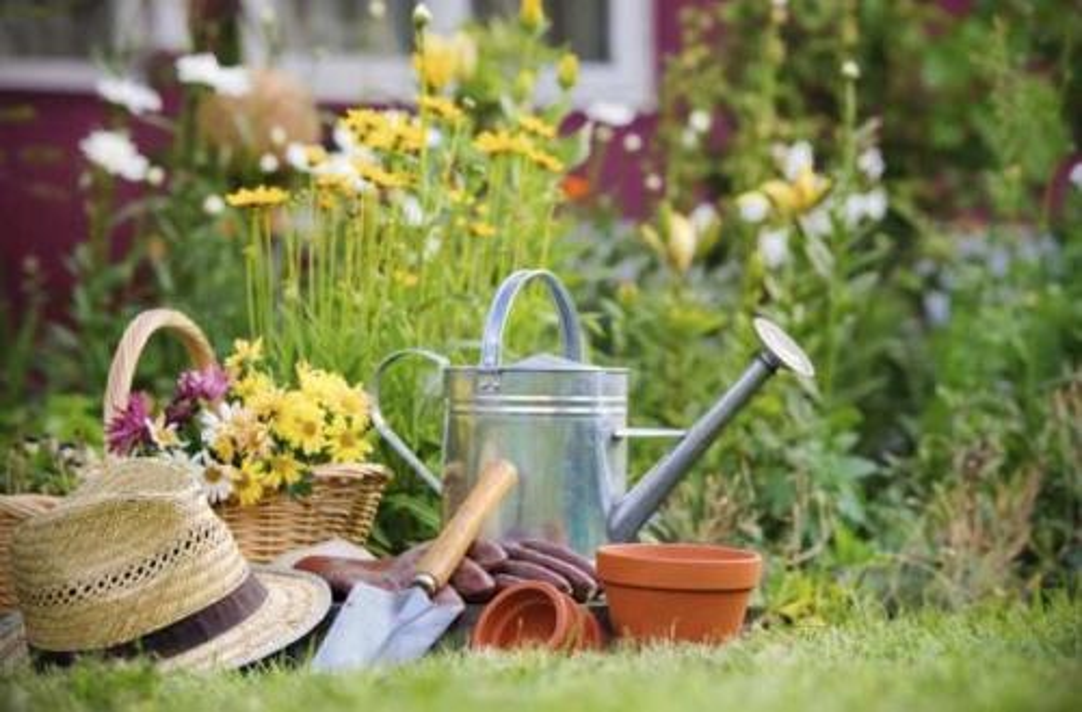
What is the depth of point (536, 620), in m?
3.06
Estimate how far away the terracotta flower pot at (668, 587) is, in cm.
300.4
